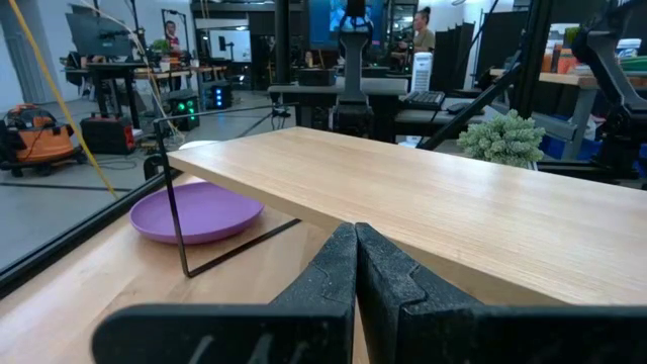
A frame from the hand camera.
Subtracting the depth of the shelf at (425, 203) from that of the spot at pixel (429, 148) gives 0.53 metres.
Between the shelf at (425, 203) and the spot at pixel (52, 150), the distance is 4.15 metres.
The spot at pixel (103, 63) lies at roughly 3.91 metres from the camera.
